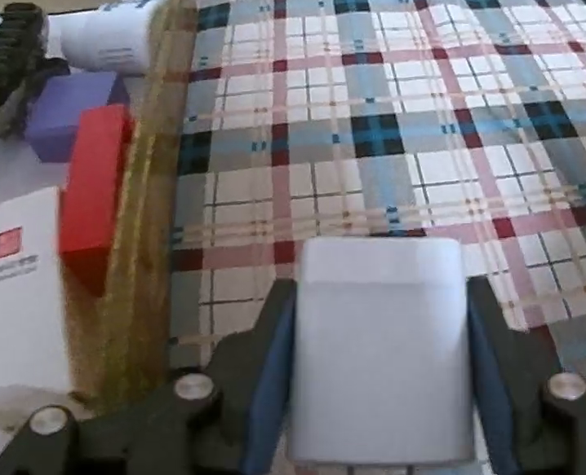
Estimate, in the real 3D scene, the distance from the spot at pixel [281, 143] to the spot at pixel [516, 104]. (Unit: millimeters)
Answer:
110 millimeters
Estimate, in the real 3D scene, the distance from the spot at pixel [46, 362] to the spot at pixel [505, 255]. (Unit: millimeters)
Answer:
155 millimeters
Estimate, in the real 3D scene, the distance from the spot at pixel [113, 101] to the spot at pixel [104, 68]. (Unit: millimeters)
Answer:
27 millimeters
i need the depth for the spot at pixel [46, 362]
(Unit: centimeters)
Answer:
12.5 centimeters
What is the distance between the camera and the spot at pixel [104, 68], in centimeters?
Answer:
21.4 centimeters
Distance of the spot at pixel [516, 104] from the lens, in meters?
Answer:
0.208 meters
